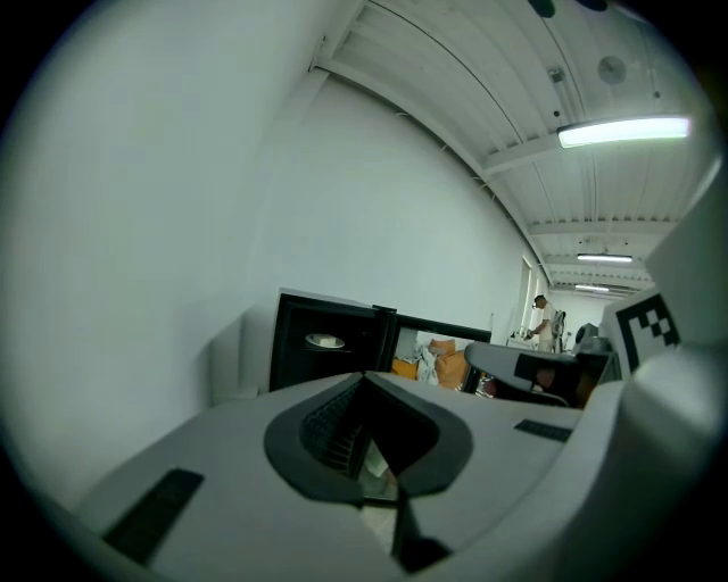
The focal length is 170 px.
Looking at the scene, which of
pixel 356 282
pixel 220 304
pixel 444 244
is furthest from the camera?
pixel 444 244

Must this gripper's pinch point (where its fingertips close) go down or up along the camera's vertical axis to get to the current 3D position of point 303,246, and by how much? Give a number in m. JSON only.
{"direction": "up", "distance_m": 0.296}

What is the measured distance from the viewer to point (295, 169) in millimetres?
843

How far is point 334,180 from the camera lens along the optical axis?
956 millimetres

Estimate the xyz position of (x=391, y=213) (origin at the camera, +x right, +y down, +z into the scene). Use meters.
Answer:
(0.198, -0.549, 1.158)

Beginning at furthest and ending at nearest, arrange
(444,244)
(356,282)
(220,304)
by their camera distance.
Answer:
(444,244) → (356,282) → (220,304)

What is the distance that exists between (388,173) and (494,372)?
1.38 metres

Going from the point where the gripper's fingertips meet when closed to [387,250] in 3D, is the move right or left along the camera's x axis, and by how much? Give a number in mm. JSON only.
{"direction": "right", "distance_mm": 152}

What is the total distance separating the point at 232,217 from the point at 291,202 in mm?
325

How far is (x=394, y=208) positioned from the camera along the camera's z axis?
3.816 ft

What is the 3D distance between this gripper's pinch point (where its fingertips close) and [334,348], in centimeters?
53.4

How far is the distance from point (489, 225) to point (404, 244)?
1.51 meters

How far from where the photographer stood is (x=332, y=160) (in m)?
0.94

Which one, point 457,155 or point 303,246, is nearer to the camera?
point 303,246

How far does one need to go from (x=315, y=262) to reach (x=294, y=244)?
0.499ft

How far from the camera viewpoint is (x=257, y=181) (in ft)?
2.47

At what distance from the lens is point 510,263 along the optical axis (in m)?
2.16

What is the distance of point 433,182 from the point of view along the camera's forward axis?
1341mm

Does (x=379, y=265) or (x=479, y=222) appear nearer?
(x=379, y=265)

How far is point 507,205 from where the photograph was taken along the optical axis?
184.4 cm

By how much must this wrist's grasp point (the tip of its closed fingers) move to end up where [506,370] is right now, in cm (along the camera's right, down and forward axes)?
(11.3, 1.5, 0.3)

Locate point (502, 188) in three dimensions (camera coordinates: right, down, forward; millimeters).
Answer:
(1809, -1336, 1695)

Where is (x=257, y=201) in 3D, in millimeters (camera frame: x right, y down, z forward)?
(-565, -469, 769)

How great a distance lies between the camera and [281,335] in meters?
0.45

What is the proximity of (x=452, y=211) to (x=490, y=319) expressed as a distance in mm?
1496

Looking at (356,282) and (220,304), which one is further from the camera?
(356,282)

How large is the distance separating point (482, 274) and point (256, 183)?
2238mm
